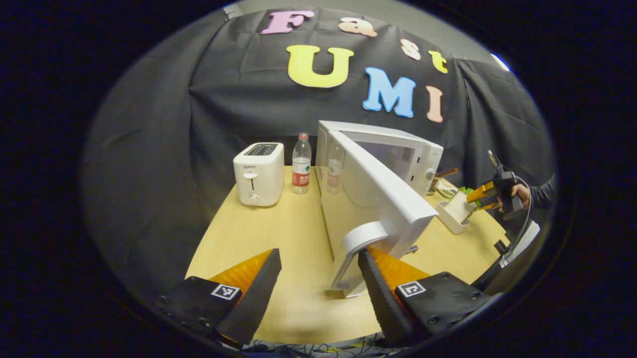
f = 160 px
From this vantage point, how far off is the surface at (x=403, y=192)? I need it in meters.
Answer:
about 0.129 meters
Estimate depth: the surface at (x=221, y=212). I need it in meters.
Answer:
about 0.418 meters
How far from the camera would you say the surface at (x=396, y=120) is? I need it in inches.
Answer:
about 31.6 inches
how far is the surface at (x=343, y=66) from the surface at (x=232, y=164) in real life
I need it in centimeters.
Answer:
about 81.9 centimeters
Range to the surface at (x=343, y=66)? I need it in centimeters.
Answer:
about 60.5 centimeters
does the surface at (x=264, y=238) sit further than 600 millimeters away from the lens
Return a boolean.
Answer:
false
